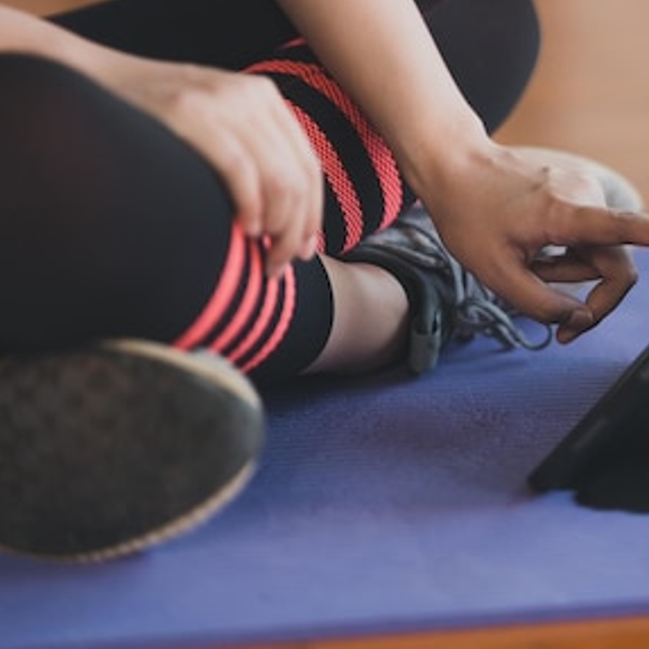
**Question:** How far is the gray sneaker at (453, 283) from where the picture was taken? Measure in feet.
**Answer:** 5.7 feet

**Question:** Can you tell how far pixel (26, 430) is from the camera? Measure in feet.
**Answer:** 4.7 feet

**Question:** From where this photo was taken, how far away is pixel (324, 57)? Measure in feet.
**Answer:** 5.5 feet

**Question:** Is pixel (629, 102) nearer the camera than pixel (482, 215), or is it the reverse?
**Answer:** pixel (482, 215)

